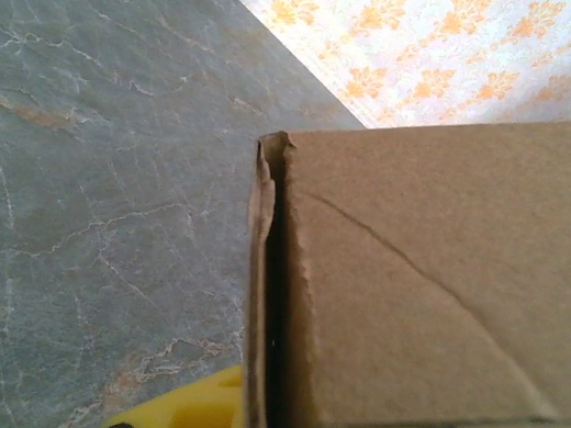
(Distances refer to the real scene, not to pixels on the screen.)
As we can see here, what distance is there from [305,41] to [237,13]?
98mm

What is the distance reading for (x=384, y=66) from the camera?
50.1 centimetres

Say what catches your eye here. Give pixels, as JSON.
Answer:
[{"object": "paper box", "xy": [450, 276]}]

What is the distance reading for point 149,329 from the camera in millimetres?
152

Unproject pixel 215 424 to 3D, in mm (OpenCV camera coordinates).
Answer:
(-12, 35, 71)

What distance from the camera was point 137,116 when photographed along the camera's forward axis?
19.9 centimetres

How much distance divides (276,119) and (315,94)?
0.14 metres

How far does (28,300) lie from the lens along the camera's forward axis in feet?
0.40

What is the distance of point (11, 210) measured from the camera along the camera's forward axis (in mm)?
129

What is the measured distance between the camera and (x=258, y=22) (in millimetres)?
411

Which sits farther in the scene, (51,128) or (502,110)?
(502,110)

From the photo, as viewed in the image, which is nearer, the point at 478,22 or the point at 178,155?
the point at 178,155

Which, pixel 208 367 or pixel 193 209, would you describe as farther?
pixel 193 209

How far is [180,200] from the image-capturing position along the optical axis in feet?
0.65

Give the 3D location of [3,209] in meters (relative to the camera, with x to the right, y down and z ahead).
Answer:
(-0.086, -0.001, 0.127)

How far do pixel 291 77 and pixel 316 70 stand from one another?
0.261 ft

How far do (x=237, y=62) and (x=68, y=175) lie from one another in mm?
204

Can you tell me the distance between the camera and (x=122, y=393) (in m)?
0.13
